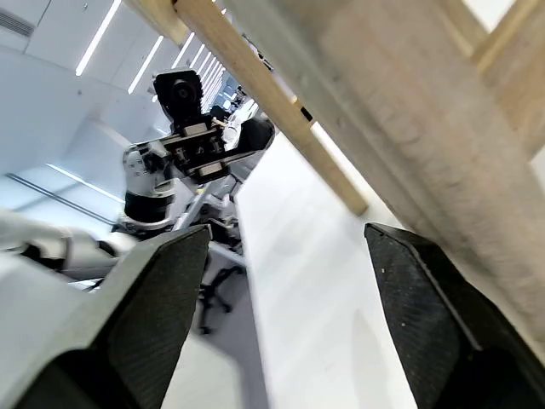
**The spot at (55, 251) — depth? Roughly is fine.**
0.32 meters

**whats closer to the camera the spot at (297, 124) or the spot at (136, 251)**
the spot at (136, 251)

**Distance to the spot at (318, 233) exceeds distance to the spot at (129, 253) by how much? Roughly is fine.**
0.24 meters

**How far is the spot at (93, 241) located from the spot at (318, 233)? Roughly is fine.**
0.32 meters

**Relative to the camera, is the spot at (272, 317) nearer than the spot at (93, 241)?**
yes

